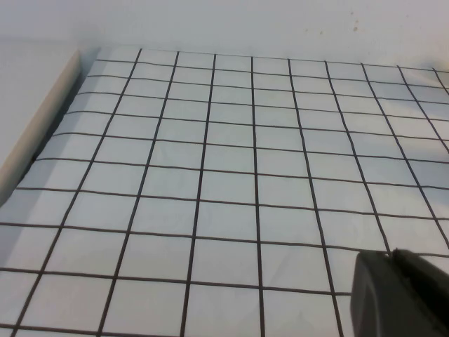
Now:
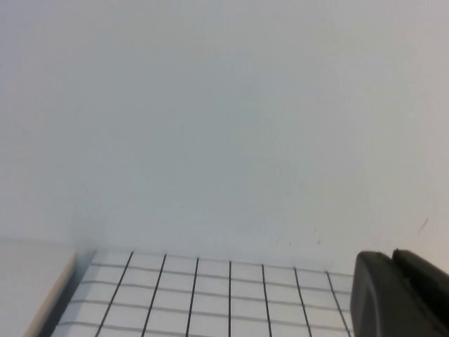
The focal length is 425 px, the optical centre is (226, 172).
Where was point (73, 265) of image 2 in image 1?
[77, 63]
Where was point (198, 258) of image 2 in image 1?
[215, 54]
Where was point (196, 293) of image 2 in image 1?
[215, 87]
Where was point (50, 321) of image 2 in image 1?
[59, 117]
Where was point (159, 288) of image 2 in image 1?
[174, 84]
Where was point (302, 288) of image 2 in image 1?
[333, 81]
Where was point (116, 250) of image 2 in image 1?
[123, 48]
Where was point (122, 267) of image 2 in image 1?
[131, 63]
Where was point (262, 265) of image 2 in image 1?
[287, 58]
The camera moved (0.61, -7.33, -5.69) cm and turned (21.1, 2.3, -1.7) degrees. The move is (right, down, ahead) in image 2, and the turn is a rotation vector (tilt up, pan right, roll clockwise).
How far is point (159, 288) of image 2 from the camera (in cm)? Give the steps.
In image 1: (174, 84)
Lens distortion: small
With the camera's turn undone = (174, 84) rotated by (-21.1, -2.3, 1.7) degrees = (157, 241)
Disparity in y = 241 - 288 = -47 px
Pixels from centre = 241 - 172 = 69 px
Depth = (focal length * move down - pixels from centre * move ahead) / disparity = (425 * (-7.33) - 69 * (-5.69)) / (-47) = (-3115.25 - (-392.61)) / (-47) = -2722.64 / (-47) = 57.9 cm
